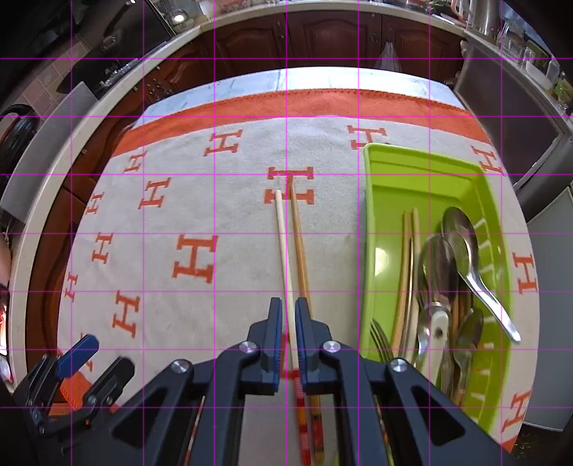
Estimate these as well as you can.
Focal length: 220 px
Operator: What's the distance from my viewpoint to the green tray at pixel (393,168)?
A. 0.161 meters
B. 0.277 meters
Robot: A
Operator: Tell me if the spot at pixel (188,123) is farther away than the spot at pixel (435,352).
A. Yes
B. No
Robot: A
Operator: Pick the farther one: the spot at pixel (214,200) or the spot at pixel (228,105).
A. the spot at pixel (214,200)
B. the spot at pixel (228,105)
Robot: B
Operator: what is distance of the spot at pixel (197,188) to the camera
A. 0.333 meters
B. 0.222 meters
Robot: B
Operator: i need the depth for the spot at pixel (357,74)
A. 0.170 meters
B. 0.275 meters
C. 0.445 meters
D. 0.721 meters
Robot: B
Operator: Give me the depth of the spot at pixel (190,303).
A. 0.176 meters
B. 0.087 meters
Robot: A
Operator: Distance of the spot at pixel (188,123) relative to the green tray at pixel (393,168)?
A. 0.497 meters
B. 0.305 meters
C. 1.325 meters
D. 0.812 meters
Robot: B
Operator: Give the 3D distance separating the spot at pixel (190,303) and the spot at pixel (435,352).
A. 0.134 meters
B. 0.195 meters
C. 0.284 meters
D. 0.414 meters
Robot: B
